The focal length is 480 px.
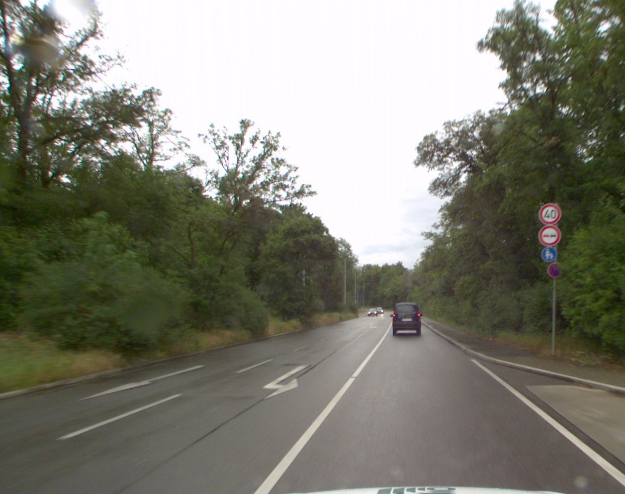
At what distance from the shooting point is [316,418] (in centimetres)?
670

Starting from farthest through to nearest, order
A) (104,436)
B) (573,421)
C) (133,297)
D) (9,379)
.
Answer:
(133,297) → (9,379) → (104,436) → (573,421)

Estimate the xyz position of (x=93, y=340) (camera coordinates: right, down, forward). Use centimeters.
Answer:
(-525, 236, 1313)

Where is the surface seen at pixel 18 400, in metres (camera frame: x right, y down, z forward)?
(-5.24, 2.82, 9.84)

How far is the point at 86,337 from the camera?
13.7 metres

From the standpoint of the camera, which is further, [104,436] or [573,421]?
[104,436]

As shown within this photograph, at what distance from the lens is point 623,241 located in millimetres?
10024

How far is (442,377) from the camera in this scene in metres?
9.89

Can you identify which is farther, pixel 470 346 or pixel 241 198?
pixel 241 198

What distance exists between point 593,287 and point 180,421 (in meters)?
9.51

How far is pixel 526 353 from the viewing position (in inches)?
505

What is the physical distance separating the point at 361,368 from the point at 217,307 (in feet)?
34.1

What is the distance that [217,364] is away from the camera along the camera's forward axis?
14.0 m

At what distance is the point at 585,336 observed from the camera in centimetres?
1098

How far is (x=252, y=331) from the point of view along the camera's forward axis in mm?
24256

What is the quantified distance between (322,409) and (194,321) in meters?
13.8

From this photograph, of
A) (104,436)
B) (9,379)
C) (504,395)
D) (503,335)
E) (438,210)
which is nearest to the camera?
(104,436)

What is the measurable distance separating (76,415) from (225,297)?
16.3 metres

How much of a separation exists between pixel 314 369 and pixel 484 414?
20.7 feet

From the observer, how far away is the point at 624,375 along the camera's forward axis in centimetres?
842

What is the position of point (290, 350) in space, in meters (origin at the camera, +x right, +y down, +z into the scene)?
(-0.71, 3.75, 17.88)

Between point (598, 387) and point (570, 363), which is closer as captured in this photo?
point (598, 387)

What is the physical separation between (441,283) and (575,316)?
3630 centimetres
